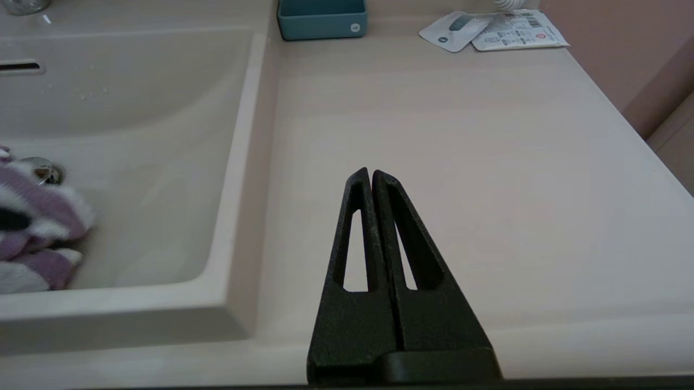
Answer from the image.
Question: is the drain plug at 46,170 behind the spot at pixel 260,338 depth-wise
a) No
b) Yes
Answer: b

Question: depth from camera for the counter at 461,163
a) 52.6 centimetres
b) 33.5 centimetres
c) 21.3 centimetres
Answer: b

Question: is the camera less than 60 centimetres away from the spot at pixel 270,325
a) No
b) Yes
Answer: b

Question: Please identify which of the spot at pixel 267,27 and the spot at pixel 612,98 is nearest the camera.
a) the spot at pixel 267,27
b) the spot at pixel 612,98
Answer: a

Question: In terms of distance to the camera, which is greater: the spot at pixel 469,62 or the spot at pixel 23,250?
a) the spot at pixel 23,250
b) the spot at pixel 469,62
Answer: b

